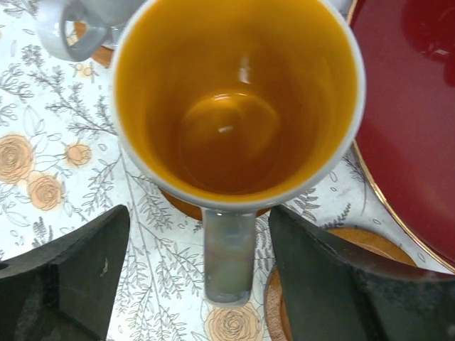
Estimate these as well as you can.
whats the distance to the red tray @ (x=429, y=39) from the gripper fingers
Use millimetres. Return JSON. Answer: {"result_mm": 216}
